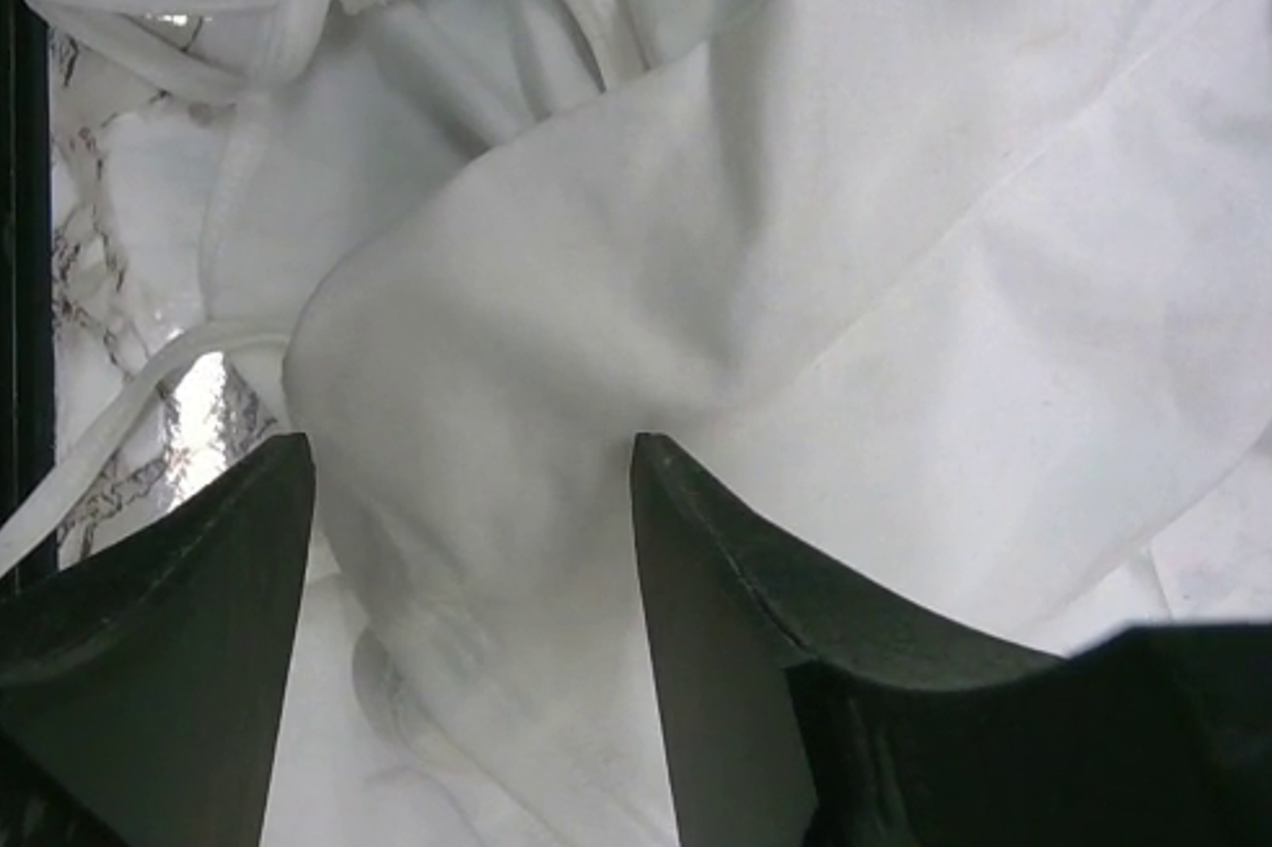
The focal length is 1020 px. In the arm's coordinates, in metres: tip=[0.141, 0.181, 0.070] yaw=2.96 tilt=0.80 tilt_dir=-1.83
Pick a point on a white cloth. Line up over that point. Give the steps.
White cloth: pixel (809, 104)
Where the gripper would land: (467, 455)
Gap right in the image ≈ 0.043 m
Gap up in the image ≈ 0.049 m
Image right, in the arm's axes = (cos(yaw), sin(yaw)) = (cos(2.96), sin(2.96)) = (-0.984, 0.181)
Image up, in the arm's axes = (-sin(yaw), cos(yaw)) = (-0.181, -0.984)
Move = gap right * image right + gap up * image up = 0.043 * (-0.984, 0.181) + 0.049 * (-0.181, -0.984) = (-0.051, -0.040) m
Target = tip + move = (0.141, 0.181) + (-0.051, -0.040) = (0.090, 0.141) m
Distance to move = sqrt((-0.051)^2 + (-0.040)^2) = 0.065 m
Lined up already (within 0.02 m)? 0.065 >= 0.02, so no
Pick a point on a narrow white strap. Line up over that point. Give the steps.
Narrow white strap: pixel (45, 511)
Where the gripper would land: (467, 455)
Gap right in the image ≈ -0.082 m
Gap up in the image ≈ -0.021 m
Image right, in the arm's axes = (cos(yaw), sin(yaw)) = (cos(2.96), sin(2.96)) = (-0.984, 0.181)
Image up, in the arm's axes = (-sin(yaw), cos(yaw)) = (-0.181, -0.984)
Move = gap right * image right + gap up * image up = -0.082 * (-0.984, 0.181) + (-0.021) * (-0.181, -0.984) = (0.084, 0.006) m
Target = tip + move = (0.141, 0.181) + (0.084, 0.006) = (0.225, 0.187) m
Distance to move = sqrt(0.084^2 + 0.006^2) = 0.084 m
Lined up already (within 0.02 m)? 0.084 >= 0.02, so no
